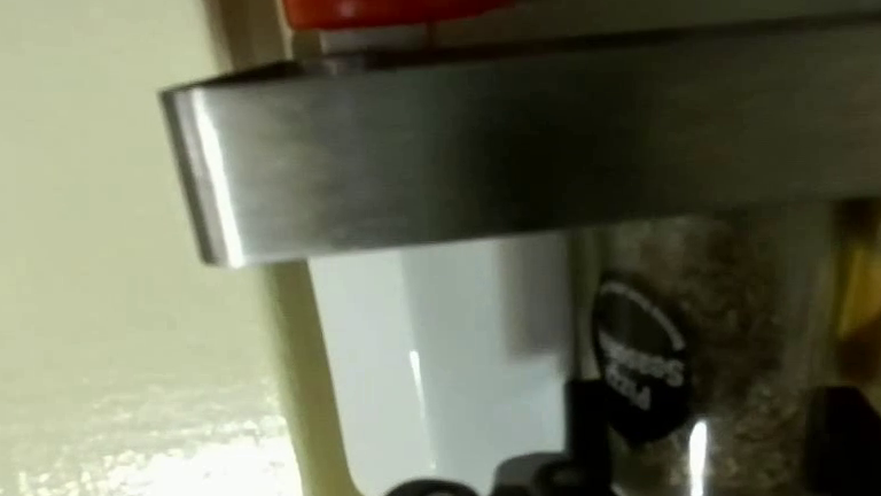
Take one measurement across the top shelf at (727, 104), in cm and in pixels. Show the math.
Physical size ≈ 2.3 cm
Edge pixels: (720, 38), (738, 206)
Size in the image = sqrt((738 - 720)^2 + (206 - 38)^2) = 169 px
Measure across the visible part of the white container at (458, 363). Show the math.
Physical size ≈ 4.8 cm
Edge pixels: (334, 384), (572, 358)
Size in the image = sqrt((572 - 334)^2 + (384 - 358)^2) = 239 px
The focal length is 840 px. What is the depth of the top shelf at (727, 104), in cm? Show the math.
Distance = focal length * physical size / size in the image = 840 * 2.3 / 169 = 11.4 cm
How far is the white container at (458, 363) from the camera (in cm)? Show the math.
Distance = focal length * physical size / size in the image = 840 * 4.8 / 239 = 16.9 cm
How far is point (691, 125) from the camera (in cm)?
11.8
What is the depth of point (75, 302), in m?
0.183
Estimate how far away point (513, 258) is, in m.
0.147
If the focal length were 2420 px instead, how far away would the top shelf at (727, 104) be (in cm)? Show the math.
Distance = focal length * physical size / size in the image = 2420 * 2.3 / 169 = 32.9 cm
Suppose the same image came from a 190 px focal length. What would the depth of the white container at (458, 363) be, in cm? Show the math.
Distance = focal length * physical size / size in the image = 190 * 4.8 / 239 = 3.8 cm
